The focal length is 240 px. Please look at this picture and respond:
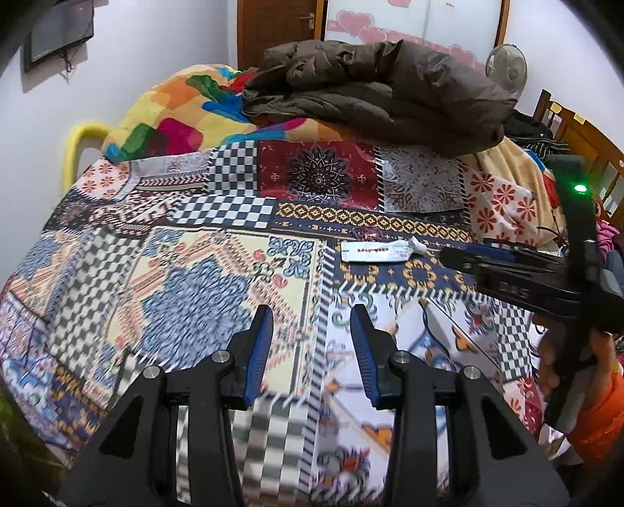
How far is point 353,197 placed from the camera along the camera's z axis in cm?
38.7

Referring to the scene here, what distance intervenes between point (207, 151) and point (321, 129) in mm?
224

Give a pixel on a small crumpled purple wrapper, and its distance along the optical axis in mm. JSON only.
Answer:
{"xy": [365, 232], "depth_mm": 285}

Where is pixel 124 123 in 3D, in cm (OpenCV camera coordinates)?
(-51.9, -35.5, 43.6)

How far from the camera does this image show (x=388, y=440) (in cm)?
14.6

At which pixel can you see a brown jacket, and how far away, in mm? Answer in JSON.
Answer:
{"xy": [381, 89], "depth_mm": 299}

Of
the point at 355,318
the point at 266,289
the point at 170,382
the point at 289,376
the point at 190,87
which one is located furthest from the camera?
the point at 190,87

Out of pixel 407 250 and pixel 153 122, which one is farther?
pixel 153 122

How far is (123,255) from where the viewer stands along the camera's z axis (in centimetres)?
25.1

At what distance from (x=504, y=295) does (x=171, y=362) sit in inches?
10.61

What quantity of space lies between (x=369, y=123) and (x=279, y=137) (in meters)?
0.148

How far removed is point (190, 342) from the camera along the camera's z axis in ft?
0.631

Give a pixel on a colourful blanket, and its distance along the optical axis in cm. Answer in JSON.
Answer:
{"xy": [179, 113], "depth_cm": 44.1}

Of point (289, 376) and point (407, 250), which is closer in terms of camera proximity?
point (289, 376)

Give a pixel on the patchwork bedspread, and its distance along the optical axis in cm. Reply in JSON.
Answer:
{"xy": [218, 250], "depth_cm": 26.1}

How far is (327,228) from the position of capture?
0.948ft

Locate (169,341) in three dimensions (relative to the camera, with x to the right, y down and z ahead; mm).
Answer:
(-138, 87, 190)

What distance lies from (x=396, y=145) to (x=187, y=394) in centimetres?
40.5

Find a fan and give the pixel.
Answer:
[506, 66]

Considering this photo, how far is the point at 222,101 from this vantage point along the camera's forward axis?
1.646 ft

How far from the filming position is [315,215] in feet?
0.989

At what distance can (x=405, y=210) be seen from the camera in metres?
0.370
